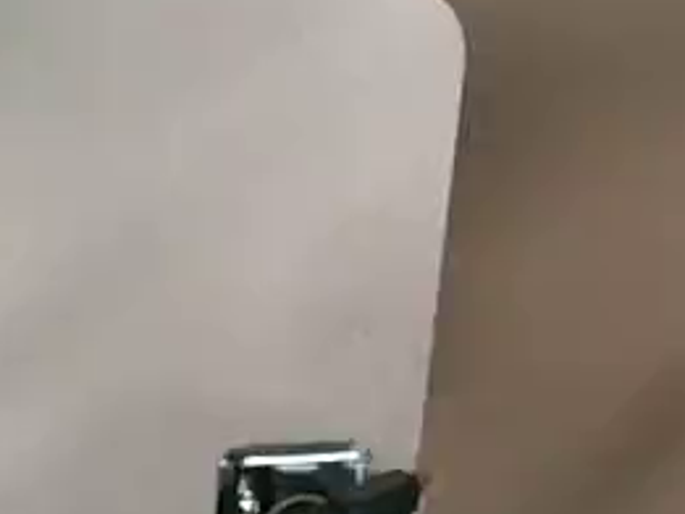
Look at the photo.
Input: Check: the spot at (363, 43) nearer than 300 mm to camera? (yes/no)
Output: Yes.
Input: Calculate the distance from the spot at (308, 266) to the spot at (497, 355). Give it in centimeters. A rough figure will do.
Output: 48 cm.
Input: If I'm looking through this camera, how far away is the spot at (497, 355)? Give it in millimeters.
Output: 605 mm.
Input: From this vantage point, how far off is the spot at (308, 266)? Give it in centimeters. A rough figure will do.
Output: 14 cm.
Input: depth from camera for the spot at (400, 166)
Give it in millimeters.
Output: 140 mm.
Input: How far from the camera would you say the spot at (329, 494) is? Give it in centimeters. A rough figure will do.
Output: 13 cm.
